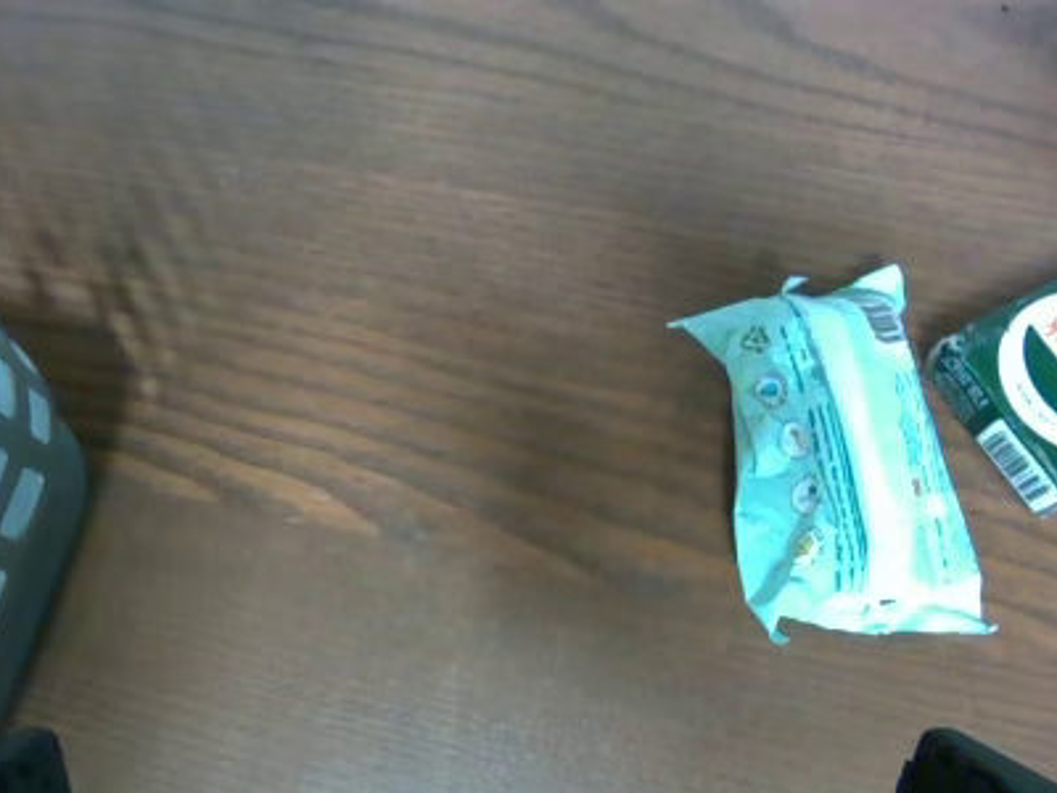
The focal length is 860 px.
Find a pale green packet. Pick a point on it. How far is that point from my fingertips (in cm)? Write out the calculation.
Where the fingertips would meet: at (472, 781), depth ≈ 9.5 cm
Pale green packet: at (857, 564), depth ≈ 24.7 cm
Ahead = object depth - fingertip depth = 24.7 - 9.5 = 15.2 cm
Right of the fingertips ≈ 11.0 cm
Down from the fingertips ≈ -0.9 cm
Straight-line distance = √(ahead² + right² + down²) = √(15.2² + 11.0² + (-0.9)²) = 18.8 cm
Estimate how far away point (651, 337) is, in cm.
31.2
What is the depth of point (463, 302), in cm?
32.3
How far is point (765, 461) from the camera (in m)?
0.27
